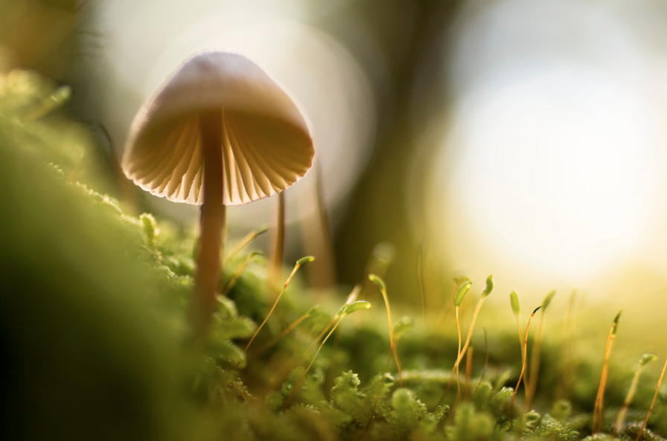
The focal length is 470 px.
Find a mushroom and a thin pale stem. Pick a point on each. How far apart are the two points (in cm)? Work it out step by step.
Mushroom: at (216, 150), depth ≈ 5.0 cm
Thin pale stem: at (210, 222), depth ≈ 4.9 cm
Offset in the image plane ≈ 0.8 cm
Depth offset = 5.0 - 4.9 = 0.1 cm
Straight-line distance = √(offset in the image plane² + depth offset²) = √(0.8² + 0.1²) = 0.8 cm
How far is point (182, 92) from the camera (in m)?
0.04
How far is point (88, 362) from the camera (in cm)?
2.9
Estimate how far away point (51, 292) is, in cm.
3.0
